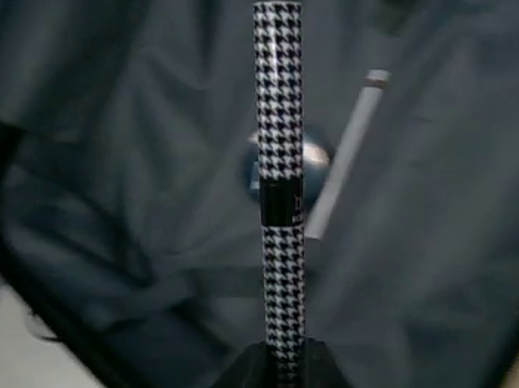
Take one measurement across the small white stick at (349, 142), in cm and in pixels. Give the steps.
Physical size: about 13.1 cm
Opposite edges: (310, 238), (380, 70)
Apparent size = sqrt((380 - 310)^2 + (238 - 70)^2) = 182 px
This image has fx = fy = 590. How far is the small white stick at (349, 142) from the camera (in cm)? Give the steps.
Depth = focal length * physical size / apparent size = 590 * 13.1 / 182 = 42.5 cm
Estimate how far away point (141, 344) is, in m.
0.484
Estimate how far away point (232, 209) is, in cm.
46.6
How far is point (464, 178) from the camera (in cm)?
37.2
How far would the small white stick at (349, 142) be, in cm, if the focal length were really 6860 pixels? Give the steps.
Depth = focal length * physical size / apparent size = 6860 * 13.1 / 182 = 493.8 cm
